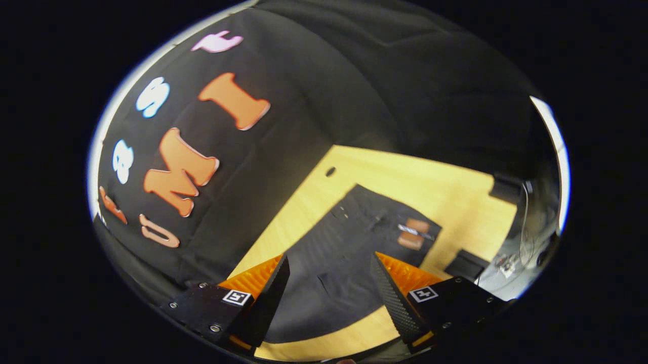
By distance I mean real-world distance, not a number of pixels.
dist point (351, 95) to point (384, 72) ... 21.7 cm.
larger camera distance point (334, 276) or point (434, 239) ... Point (334, 276).
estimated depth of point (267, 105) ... 55.2 cm.
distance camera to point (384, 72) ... 45.0 cm.
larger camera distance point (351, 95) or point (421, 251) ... Point (351, 95).
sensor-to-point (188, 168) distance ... 48.7 cm.
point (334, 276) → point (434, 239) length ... 25.6 cm.
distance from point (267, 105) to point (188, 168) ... 43.9 cm.
